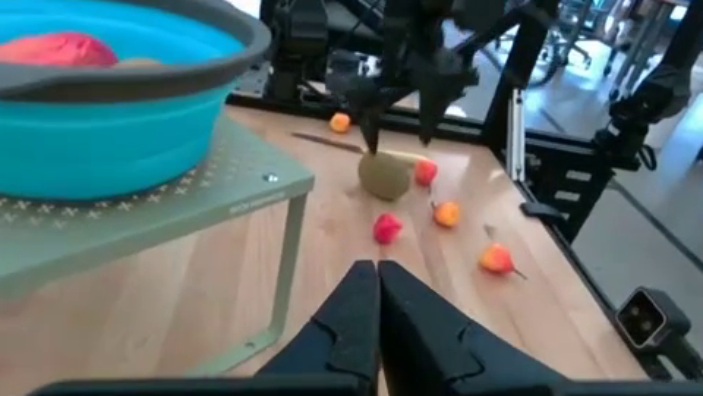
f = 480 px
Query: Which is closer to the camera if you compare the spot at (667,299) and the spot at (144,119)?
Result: the spot at (144,119)
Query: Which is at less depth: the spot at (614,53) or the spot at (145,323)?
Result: the spot at (145,323)
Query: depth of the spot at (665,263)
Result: approximately 2448 mm
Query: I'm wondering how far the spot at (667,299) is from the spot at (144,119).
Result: approximately 477 mm
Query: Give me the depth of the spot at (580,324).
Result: approximately 481 mm
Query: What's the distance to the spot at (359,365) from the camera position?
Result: approximately 62 mm
